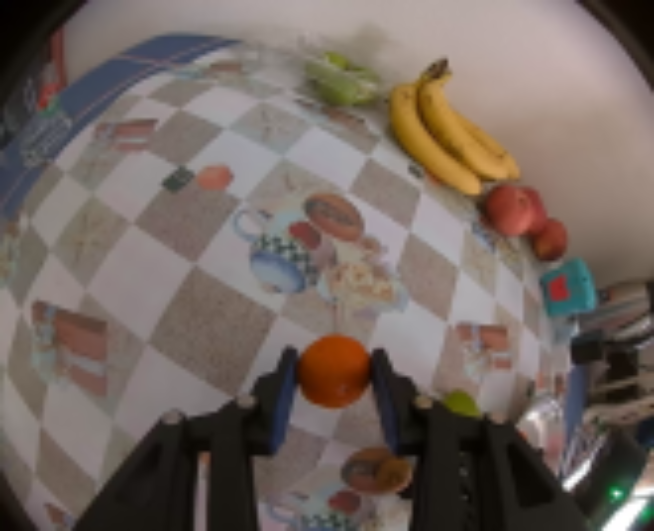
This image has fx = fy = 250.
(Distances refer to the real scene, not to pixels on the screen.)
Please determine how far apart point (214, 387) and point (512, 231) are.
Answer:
approximately 14.5 in
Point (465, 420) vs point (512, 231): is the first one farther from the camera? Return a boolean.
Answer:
false
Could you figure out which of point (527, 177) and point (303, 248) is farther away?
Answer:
point (527, 177)
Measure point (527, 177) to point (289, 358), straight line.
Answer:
approximately 18.7 in
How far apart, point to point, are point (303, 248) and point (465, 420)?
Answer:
approximately 5.9 in
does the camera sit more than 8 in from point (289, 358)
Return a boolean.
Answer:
false
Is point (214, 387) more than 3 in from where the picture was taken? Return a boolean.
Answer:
true
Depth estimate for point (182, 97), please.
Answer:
approximately 7.1 in
